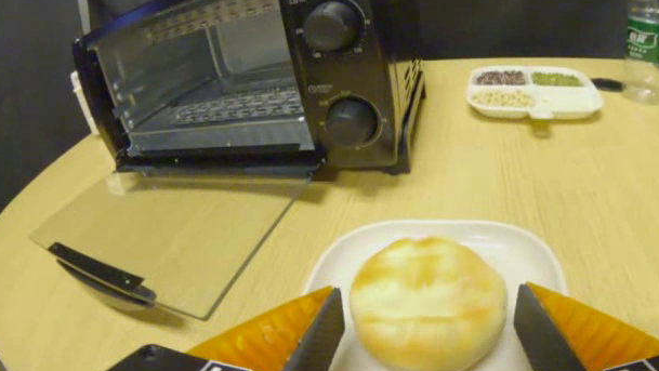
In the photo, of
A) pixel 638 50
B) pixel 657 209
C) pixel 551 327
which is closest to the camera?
pixel 551 327

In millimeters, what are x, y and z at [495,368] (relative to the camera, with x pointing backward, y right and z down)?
(-128, 69, 101)

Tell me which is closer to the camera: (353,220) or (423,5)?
(353,220)

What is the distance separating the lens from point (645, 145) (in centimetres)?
22.4

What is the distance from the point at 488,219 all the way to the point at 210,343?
7.67 inches

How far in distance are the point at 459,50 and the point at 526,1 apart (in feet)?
0.57

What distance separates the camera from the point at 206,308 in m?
0.22

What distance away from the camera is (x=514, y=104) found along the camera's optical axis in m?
0.33

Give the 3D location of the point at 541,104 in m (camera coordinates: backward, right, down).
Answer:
(-0.315, 0.228, -0.100)

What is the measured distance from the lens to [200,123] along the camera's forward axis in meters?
0.34

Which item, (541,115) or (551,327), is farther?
(541,115)

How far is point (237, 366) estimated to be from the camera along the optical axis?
94 millimetres

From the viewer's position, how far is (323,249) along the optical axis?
0.24m

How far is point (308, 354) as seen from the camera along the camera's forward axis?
4.18 inches

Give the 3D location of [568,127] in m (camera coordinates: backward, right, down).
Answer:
(-0.288, 0.242, -0.066)

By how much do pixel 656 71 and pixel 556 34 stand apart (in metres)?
0.30

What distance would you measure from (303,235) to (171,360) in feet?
0.60

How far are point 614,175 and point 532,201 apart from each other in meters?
0.08

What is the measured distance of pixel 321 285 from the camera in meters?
0.20

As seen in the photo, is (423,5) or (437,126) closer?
(437,126)

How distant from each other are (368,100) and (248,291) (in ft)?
0.57

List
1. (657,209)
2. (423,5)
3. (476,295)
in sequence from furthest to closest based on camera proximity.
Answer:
1. (423,5)
2. (657,209)
3. (476,295)

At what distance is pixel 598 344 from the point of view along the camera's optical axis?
0.07 meters
